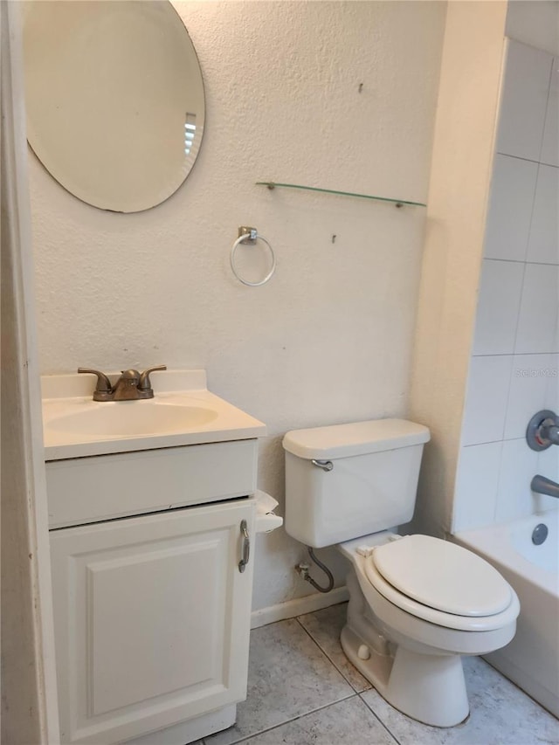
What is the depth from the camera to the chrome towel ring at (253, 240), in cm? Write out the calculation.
Edge pixels: (252, 227), (252, 288)
Physical size across the view ~ 17.4 cm
Size in the image = 288 - 227 = 61 px
Focal length ~ 490 px
Depth = focal length * physical size / size in the image = 490 * 17.4 / 61 = 139.8 cm
